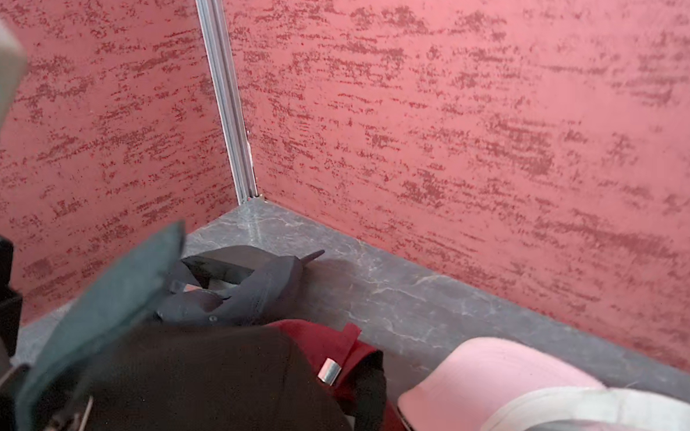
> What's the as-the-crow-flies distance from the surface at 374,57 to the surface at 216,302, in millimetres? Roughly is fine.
362 mm
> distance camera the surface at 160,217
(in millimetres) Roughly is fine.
752 mm
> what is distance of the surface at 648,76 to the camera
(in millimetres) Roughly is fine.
379 mm
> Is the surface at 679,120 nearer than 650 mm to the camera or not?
Yes
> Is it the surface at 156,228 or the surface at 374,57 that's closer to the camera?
The surface at 374,57
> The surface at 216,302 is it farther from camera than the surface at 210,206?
No
